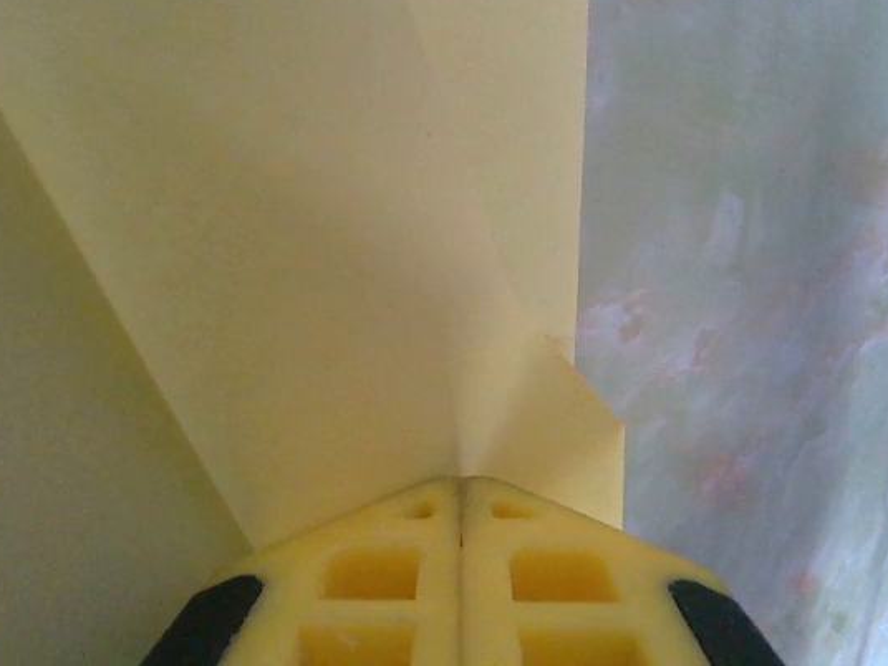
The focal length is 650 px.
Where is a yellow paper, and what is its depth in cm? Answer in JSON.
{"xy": [191, 43], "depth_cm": 5.4}
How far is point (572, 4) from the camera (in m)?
0.085
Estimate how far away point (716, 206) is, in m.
0.124
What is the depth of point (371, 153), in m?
0.068
